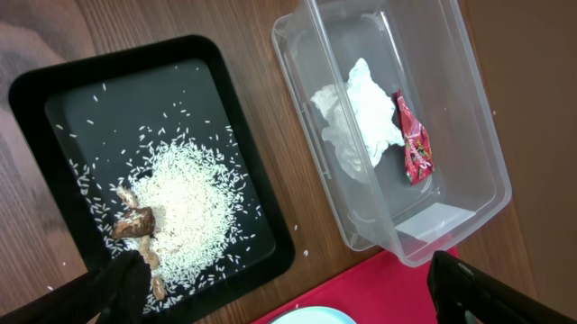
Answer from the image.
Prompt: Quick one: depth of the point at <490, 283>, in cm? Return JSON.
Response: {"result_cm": 6.9}

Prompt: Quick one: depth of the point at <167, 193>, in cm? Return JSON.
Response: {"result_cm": 31.7}

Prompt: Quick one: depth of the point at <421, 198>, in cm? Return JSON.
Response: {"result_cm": 43.6}

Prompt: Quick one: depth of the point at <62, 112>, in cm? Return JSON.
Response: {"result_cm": 28.8}

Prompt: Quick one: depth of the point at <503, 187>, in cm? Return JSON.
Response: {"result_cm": 35.5}

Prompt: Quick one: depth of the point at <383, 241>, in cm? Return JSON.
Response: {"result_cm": 33.4}

